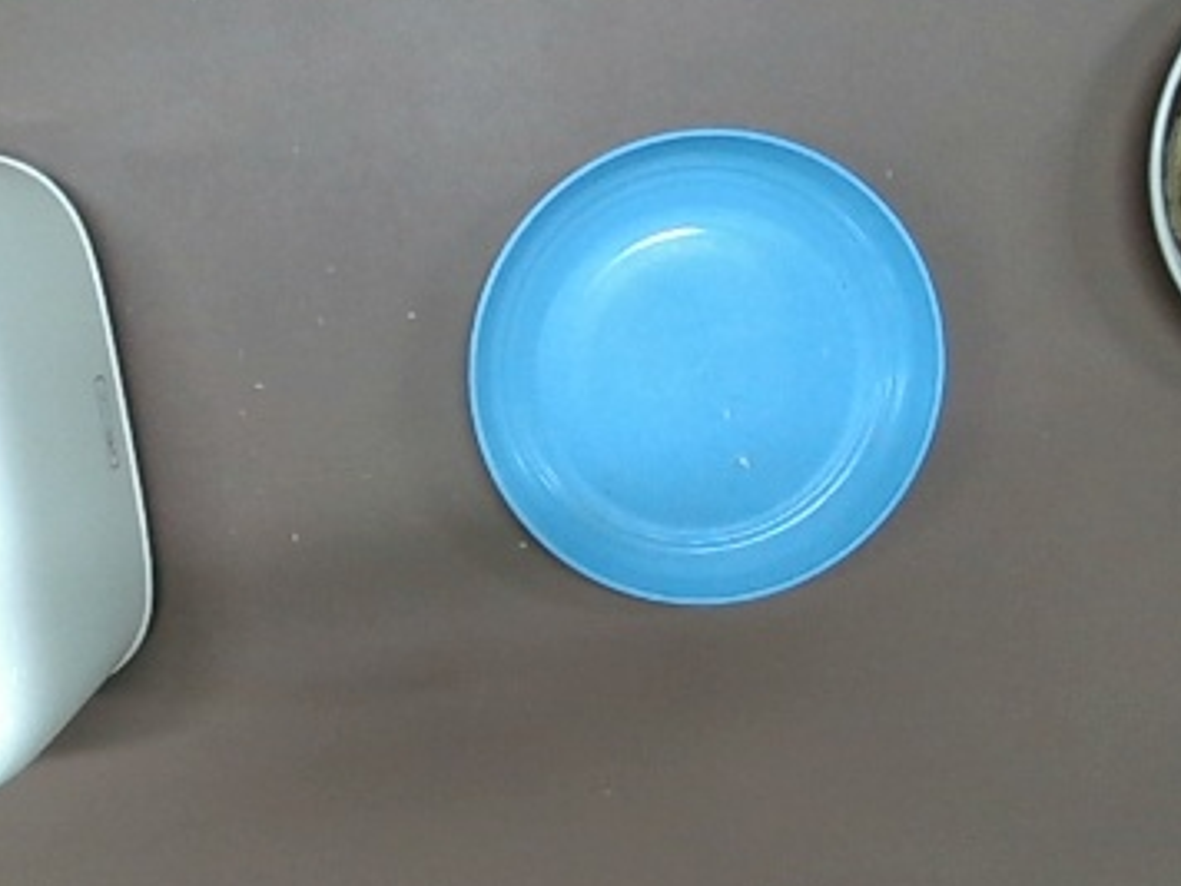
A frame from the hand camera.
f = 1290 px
**Question:** Width of the blue plate please. In inches, please.
**Answer:** 7.8 in

**Question:** depth of the blue plate
In inches, please.
**Answer:** 21.8 in

